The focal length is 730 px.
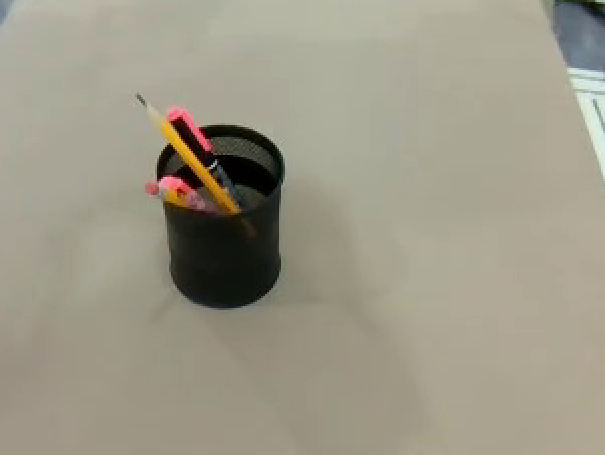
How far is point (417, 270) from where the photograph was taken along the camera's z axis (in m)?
0.543

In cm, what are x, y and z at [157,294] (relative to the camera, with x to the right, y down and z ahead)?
(-10.4, 4.8, 51.7)

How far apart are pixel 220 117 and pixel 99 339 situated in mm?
242

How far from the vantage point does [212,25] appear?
0.737 meters

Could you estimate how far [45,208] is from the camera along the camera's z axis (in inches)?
22.35

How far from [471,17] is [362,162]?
275 millimetres

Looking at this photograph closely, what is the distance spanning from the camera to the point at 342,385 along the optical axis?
1.571ft

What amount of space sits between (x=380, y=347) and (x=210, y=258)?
0.133m

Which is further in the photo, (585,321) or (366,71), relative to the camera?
(366,71)

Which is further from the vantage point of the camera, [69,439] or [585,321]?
[585,321]

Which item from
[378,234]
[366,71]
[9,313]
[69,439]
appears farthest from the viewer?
[366,71]

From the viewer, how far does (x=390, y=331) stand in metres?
0.507

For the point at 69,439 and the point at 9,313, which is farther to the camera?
the point at 9,313

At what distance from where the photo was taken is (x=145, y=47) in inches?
27.92

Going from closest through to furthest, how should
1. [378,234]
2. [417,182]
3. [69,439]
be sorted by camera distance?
1. [69,439]
2. [378,234]
3. [417,182]

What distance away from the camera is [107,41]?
717 millimetres

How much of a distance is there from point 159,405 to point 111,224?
0.541 ft

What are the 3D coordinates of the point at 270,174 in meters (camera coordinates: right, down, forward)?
(-0.021, -0.035, 0.484)

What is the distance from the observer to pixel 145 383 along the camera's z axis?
47.1 cm

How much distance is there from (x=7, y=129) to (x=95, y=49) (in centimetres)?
13.6

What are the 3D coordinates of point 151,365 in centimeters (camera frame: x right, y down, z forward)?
(-10.2, 9.3, 48.0)

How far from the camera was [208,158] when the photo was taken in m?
0.477

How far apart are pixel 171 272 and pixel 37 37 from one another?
35.5cm
